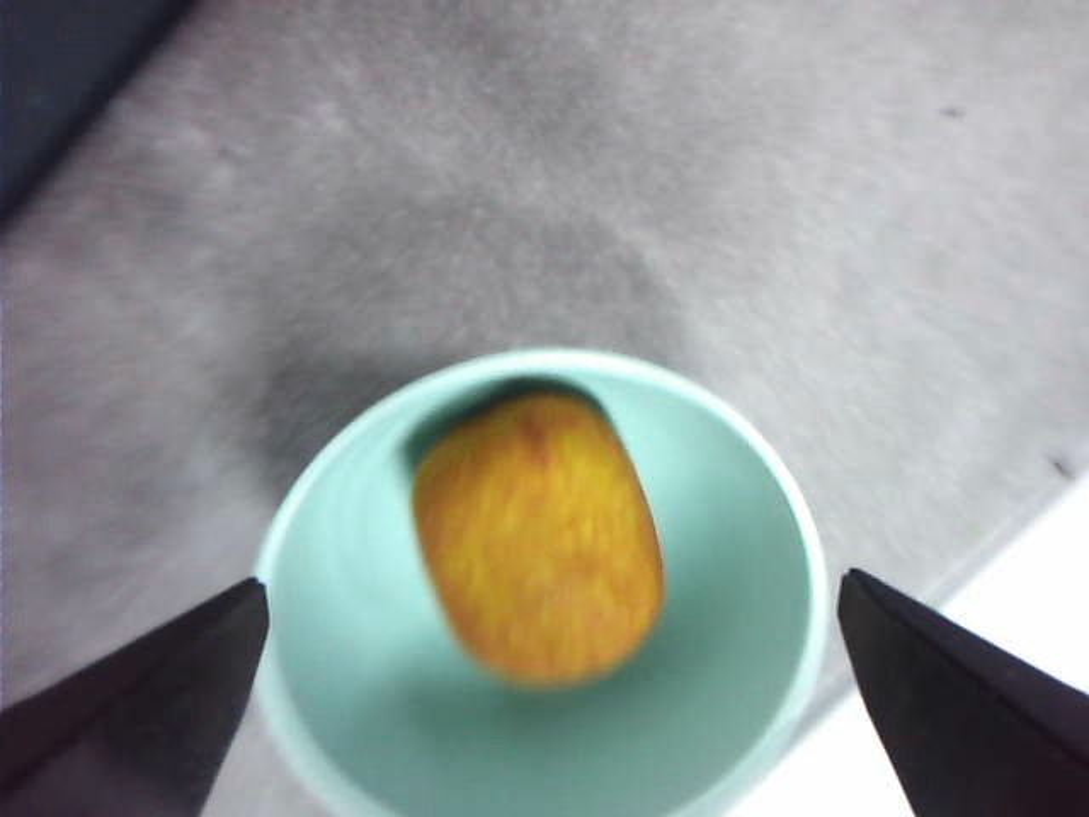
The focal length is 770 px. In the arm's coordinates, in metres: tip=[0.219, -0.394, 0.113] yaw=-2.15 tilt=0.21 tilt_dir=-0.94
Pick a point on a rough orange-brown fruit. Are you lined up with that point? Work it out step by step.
Rough orange-brown fruit: at (540, 537)
Where the gripper would land: (546, 511)
Offset right in the image: about -0.001 m
Offset up in the image: about -0.006 m
Image right, in the arm's axes = (cos(yaw), sin(yaw)) = (cos(-2.15), sin(-2.15)) = (-0.547, -0.837)
Image up, in the arm's axes = (-sin(yaw), cos(yaw)) = (0.837, -0.547)
Move = offset right * image right + offset up * image up = -0.001 * (-0.547, -0.837) + (-0.006) * (0.837, -0.547) = (-0.004, 0.004) m
New position = tip + move = (0.219, -0.394) + (-0.004, 0.004) = (0.215, -0.390) m
Length of the move = sqrt((-0.004)^2 + 0.004^2) = 0.006 m
Lined up (within 0.02 m)? 0.006 < 0.02, so yes
